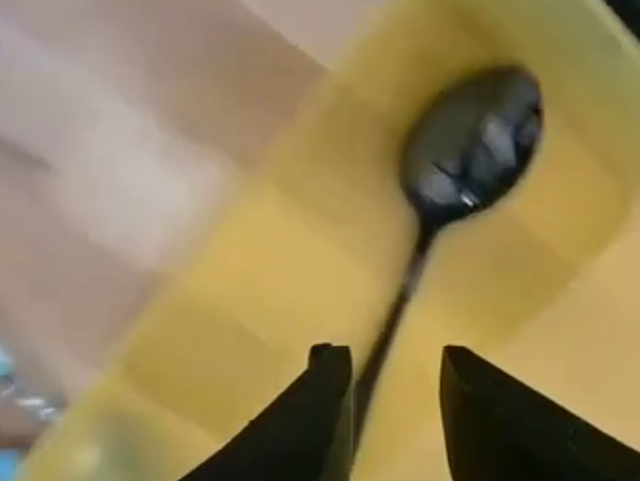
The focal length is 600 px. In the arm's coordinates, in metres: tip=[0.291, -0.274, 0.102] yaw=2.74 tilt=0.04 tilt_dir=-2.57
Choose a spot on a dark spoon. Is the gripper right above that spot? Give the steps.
Dark spoon: at (452, 180)
Going straight down, the gripper lands at: (378, 233)
Offset right in the image: about 0.021 m
Offset up in the image: about 0.020 m
Image right, in the arm's axes = (cos(yaw), sin(yaw)) = (cos(2.74), sin(2.74)) = (-0.920, 0.391)
Image up, in the arm's axes = (-sin(yaw), cos(yaw)) = (-0.391, -0.920)
Move = offset right * image right + offset up * image up = 0.021 * (-0.920, 0.391) + 0.020 * (-0.391, -0.920) = (-0.027, -0.010) m
Target = tip + move = (0.291, -0.274) + (-0.027, -0.010) = (0.264, -0.284) m
Distance to move = sqrt((-0.027)^2 + (-0.010)^2) = 0.029 m
Lined up (within 0.02 m)? 0.029 >= 0.02, so no
